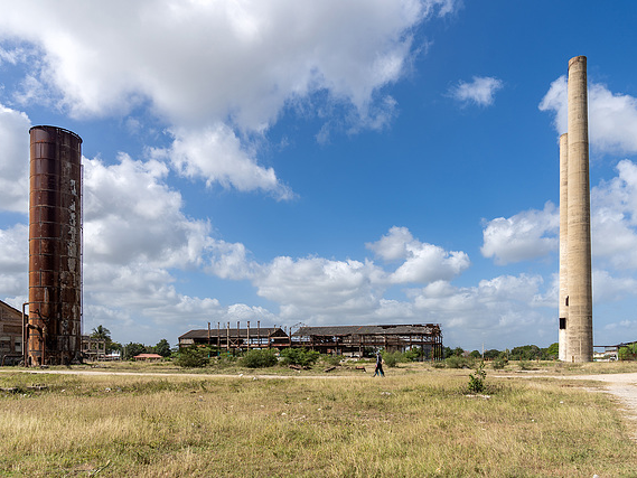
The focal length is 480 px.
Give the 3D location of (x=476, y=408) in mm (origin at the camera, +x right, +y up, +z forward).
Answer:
(4992, -5355, 15355)

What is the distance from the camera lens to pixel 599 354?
72872mm

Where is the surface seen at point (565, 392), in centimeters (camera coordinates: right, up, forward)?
(1013, -629, 1993)

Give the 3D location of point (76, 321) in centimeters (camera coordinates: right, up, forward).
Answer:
(-2504, -859, 4950)

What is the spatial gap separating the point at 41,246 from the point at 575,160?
57636 millimetres

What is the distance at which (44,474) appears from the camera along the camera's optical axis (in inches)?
312

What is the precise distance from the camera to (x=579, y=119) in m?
55.2

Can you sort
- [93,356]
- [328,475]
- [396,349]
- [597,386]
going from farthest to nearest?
1. [396,349]
2. [93,356]
3. [597,386]
4. [328,475]

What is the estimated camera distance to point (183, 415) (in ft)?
43.2

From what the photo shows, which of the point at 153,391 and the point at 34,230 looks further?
the point at 34,230

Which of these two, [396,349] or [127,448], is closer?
[127,448]

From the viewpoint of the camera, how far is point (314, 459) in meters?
9.01

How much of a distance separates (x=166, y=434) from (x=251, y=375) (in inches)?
793

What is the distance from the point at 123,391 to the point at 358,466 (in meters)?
15.9

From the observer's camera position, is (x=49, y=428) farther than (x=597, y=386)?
No

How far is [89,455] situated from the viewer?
9103 millimetres

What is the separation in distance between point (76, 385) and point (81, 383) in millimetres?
1191

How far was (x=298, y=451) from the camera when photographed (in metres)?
9.52

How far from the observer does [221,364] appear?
42757 millimetres

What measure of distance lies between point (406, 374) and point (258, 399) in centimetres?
1645

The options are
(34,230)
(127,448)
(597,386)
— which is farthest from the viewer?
(34,230)

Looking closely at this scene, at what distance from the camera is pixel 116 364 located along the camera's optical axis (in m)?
53.1

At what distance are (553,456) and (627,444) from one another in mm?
2122
